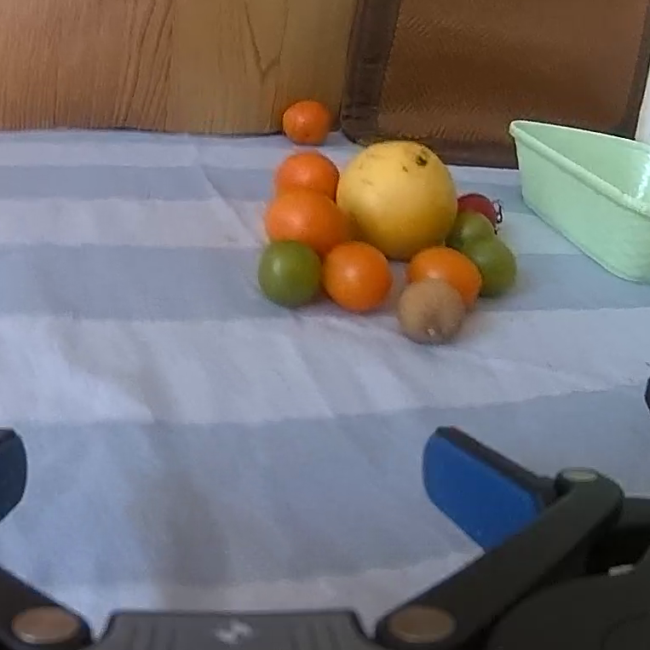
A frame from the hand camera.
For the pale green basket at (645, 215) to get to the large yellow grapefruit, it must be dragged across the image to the left.
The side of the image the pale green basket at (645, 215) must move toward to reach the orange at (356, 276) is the left.
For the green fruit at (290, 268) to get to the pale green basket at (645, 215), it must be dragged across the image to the right.
